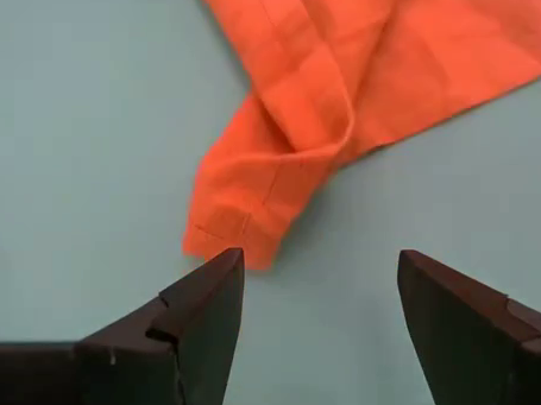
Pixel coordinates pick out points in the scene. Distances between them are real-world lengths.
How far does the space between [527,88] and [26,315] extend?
251 millimetres

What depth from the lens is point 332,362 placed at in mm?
150

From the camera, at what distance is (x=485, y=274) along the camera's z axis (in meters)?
0.146

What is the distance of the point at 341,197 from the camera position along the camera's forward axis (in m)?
0.164

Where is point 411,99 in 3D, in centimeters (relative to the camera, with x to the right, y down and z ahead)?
(6.4, -4.6, 16.9)

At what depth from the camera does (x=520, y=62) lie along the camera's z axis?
0.166m

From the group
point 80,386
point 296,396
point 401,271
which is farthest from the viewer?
point 296,396

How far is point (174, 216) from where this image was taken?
18.5 cm

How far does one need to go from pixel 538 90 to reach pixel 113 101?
206mm

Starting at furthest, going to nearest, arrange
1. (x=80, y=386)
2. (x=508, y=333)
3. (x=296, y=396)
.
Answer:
(x=296, y=396) → (x=508, y=333) → (x=80, y=386)

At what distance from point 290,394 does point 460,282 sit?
0.319 ft

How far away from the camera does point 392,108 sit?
17.0 cm

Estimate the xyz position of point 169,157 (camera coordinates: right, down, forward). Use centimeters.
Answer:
(-5.0, -2.3, 19.3)

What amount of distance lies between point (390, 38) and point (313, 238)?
0.101m

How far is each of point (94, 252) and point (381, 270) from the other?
133 mm

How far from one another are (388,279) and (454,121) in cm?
7.5

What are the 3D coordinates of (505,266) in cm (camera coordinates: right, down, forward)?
(9.2, 2.5, 14.5)

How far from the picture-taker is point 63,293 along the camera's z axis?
0.601 feet

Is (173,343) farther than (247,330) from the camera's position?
No

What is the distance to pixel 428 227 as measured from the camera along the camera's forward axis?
6.05 inches

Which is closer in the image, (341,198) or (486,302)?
(486,302)

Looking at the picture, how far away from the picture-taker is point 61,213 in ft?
0.636
